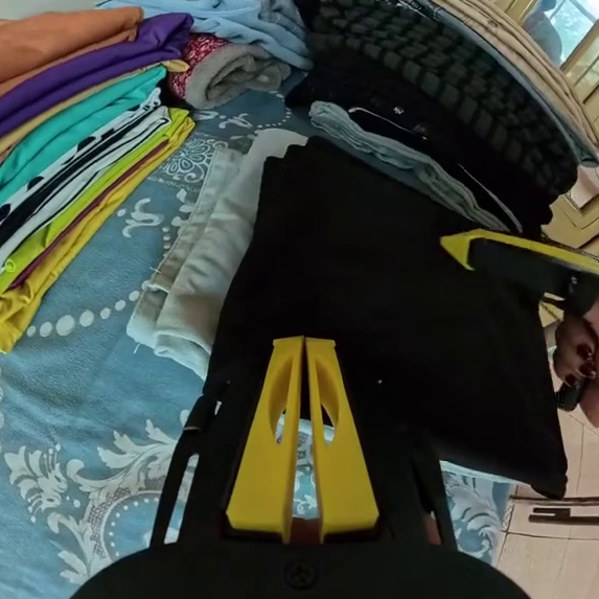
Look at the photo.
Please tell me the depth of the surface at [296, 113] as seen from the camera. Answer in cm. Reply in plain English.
The surface at [296, 113] sits 57 cm from the camera.
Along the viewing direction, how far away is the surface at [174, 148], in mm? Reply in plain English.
In camera coordinates, the surface at [174, 148] has a depth of 447 mm.
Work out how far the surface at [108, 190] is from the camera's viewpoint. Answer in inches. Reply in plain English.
The surface at [108, 190] has a depth from the camera of 14 in.
